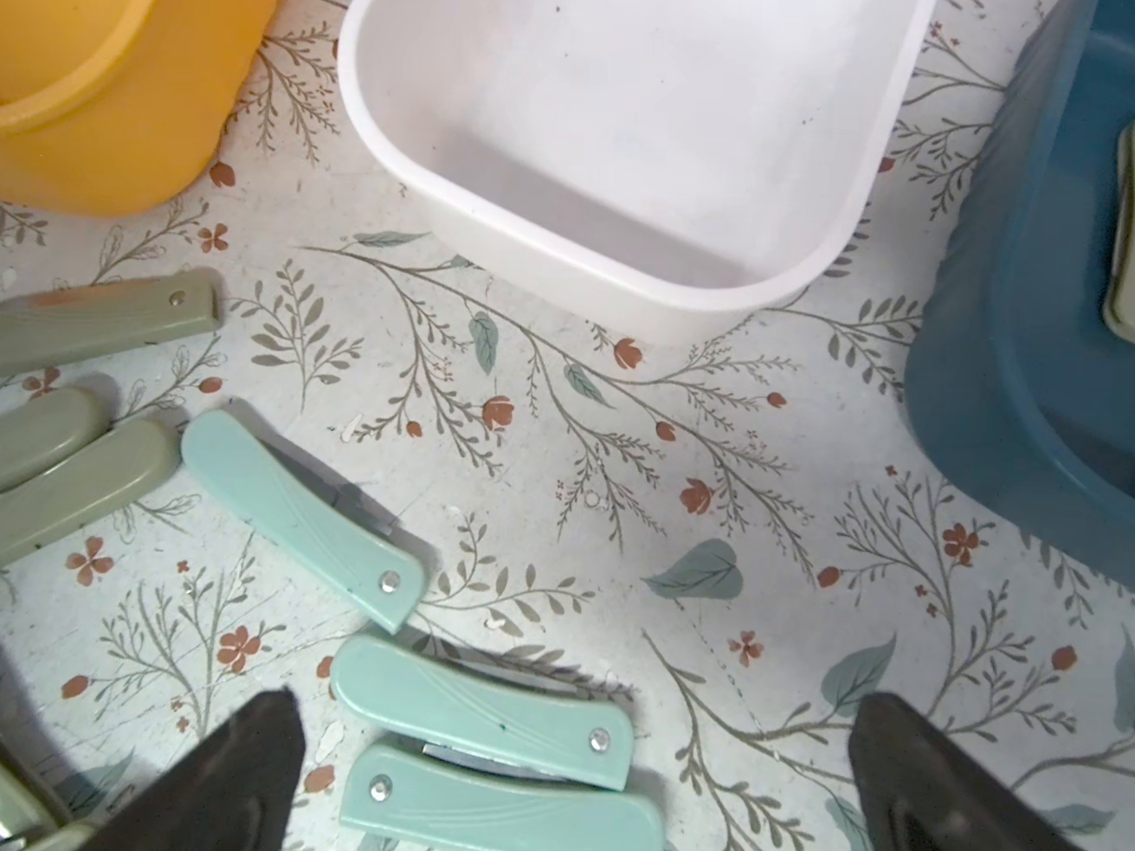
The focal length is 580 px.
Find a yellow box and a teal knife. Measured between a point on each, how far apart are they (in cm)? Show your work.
Yellow box: at (9, 42), depth ≈ 24.3 cm
Teal knife: at (373, 572), depth ≈ 19.2 cm
Offset across the image ≈ 25.7 cm
Depth offset = 24.3 - 19.2 = 5.1 cm
Total distance = √(offset across the image² + depth offset²) = √(25.7² + 5.1²) = 26.2 cm
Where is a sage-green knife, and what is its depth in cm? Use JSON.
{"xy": [56, 327], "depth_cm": 20.6}
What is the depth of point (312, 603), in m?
0.197
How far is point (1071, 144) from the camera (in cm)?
25.5
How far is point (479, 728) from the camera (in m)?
0.185
